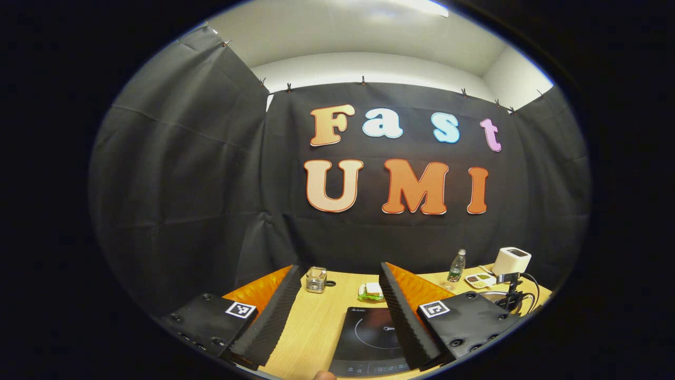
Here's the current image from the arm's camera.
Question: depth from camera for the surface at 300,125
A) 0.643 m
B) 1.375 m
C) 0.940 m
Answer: C

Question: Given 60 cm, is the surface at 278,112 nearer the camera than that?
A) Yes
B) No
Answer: B

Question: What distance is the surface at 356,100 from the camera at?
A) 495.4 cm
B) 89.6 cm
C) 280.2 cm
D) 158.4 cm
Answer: B

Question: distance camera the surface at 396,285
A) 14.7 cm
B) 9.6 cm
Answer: B

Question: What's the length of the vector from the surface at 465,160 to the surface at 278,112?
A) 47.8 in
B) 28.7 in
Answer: A

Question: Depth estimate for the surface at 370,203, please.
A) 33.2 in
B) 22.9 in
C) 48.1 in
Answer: A

